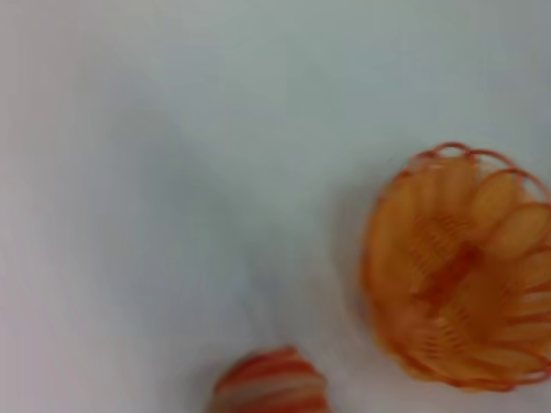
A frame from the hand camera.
> how much further back is the basket at (468, 268) compared to point (134, 370)
The distance from the camera to the basket at (468, 268) exceeds that to point (134, 370) by 107 mm.
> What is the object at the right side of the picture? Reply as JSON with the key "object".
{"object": "basket"}
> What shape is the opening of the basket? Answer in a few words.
Round, with a looped edge.
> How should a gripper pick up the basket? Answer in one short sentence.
Grip it gently by the rim, without squeezing hard enough to bend its thin sides.
